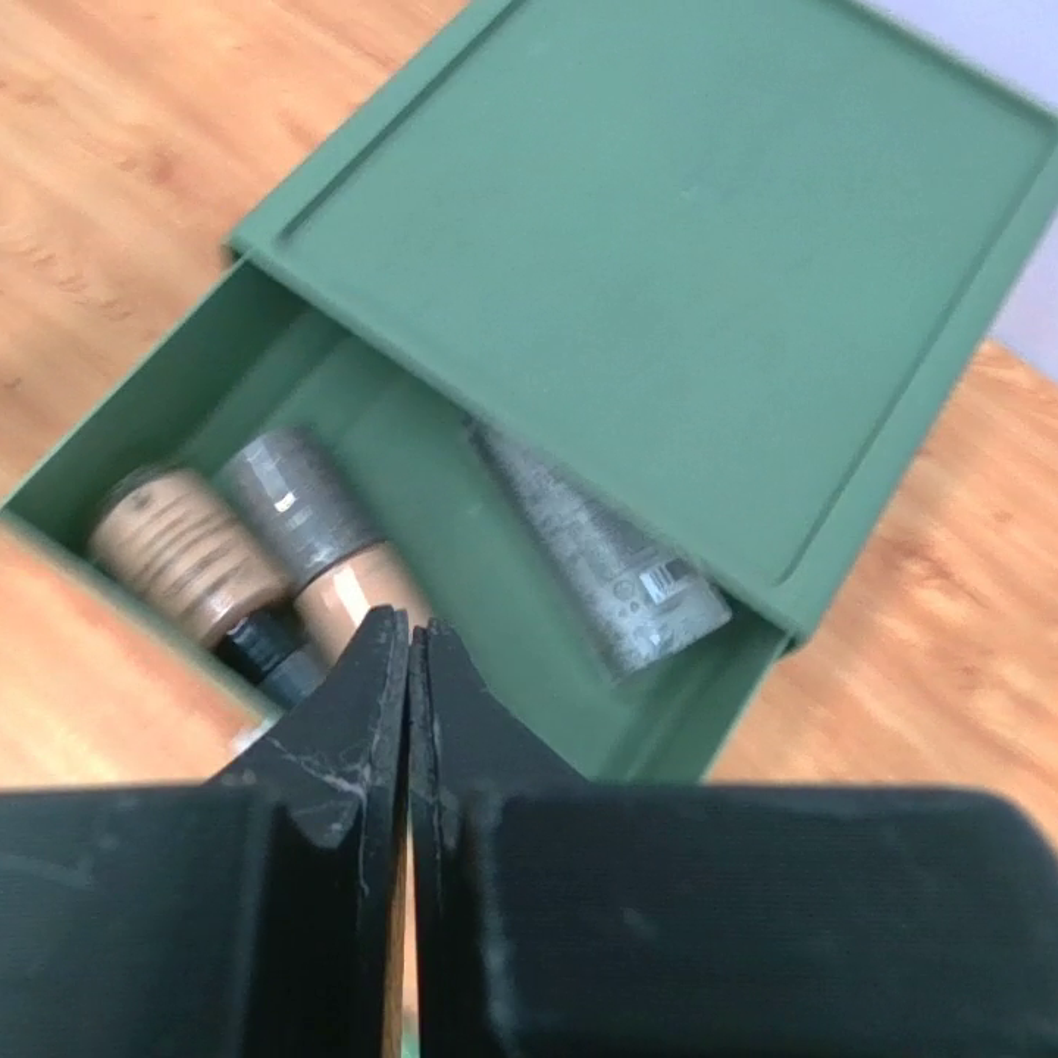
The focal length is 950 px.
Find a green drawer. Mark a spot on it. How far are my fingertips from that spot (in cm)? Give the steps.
Where the fingertips would meet: pixel (415, 635), depth: about 14.9 cm
Green drawer: pixel (650, 240), depth: about 27.2 cm
Forward = object depth - fingertip depth = 27.2 - 14.9 = 12.3 cm
Right of the fingertips: about 6.7 cm
Down from the fingertips: about -9.9 cm
Straight-line distance = sqrt(forward^2 + right^2 + down^2) = sqrt(12.3^2 + 6.7^2 + (-9.9)^2) = 17.2 cm
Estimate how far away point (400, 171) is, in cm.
27.2
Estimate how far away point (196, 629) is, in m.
0.264
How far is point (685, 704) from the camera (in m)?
0.291
